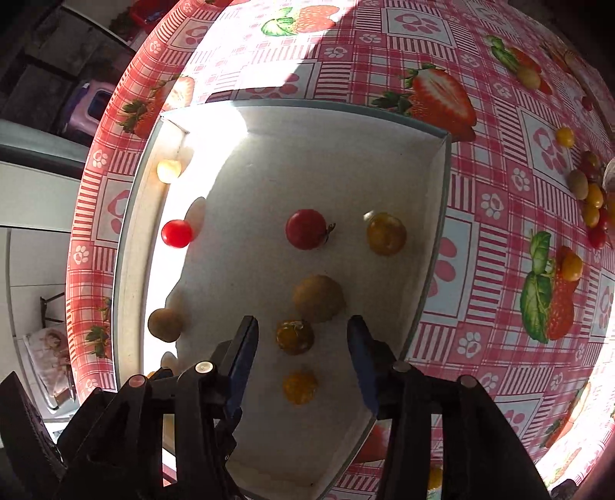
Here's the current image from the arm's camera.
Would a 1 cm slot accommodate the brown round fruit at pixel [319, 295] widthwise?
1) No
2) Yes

1

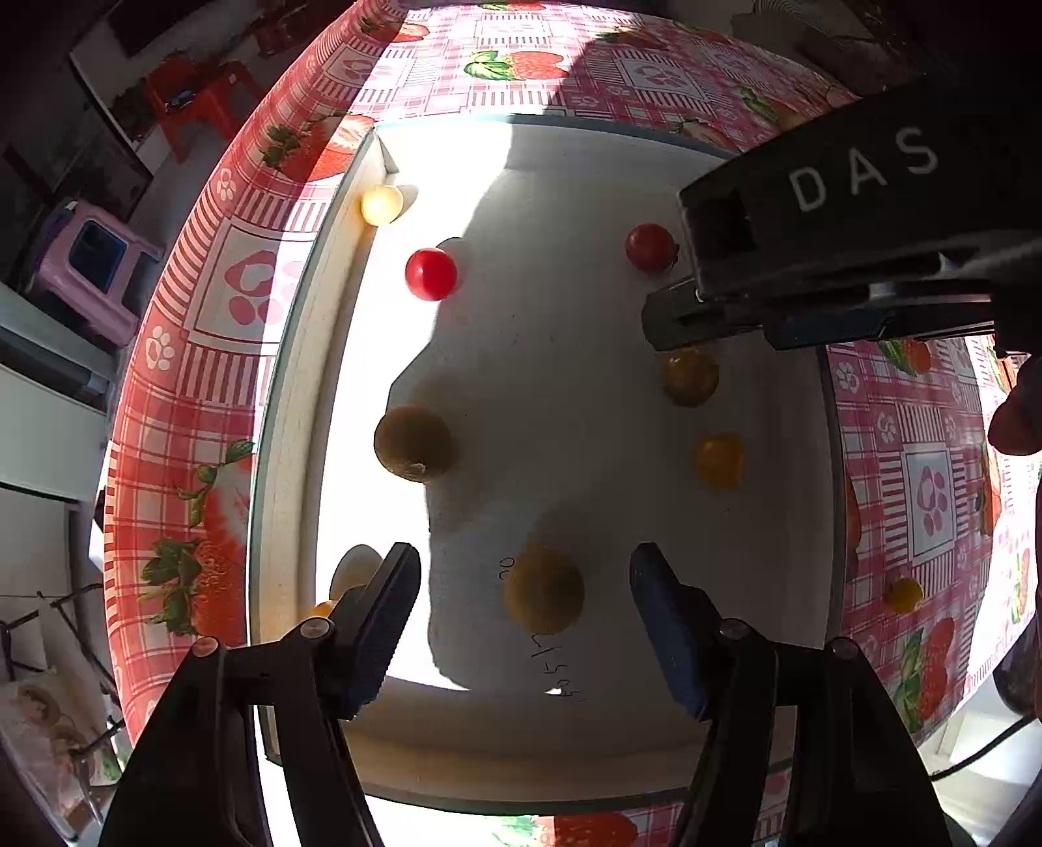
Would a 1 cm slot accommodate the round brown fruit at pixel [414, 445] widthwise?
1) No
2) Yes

1

